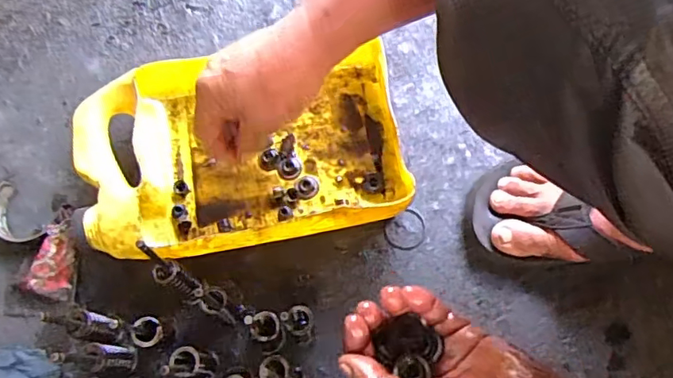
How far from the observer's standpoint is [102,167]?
459 mm

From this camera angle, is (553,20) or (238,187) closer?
(553,20)

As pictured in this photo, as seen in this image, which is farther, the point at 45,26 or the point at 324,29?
the point at 45,26

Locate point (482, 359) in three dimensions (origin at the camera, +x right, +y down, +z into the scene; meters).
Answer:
(0.082, 0.096, 0.300)

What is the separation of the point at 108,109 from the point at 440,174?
12.40 inches

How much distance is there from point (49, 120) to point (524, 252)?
0.48 m

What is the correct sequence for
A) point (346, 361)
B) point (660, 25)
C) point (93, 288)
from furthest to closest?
1. point (93, 288)
2. point (346, 361)
3. point (660, 25)

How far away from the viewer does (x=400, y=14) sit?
0.34m

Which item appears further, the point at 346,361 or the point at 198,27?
the point at 198,27

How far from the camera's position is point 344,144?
525mm

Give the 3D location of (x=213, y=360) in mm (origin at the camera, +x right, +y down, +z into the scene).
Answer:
(-108, 151, 464)

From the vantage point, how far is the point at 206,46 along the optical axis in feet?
1.89

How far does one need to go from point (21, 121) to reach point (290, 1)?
0.31m

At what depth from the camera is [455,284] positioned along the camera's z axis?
480 mm

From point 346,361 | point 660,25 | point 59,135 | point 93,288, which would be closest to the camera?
point 660,25

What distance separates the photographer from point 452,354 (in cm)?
31.7

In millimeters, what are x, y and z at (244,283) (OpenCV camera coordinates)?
(-82, 85, 476)

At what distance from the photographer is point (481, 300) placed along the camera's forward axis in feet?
1.56

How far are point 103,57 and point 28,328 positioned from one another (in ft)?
0.93

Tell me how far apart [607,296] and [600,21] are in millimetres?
393

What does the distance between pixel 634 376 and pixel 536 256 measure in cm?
13.1

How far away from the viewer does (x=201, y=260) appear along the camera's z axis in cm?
47.6

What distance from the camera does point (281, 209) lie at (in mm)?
499
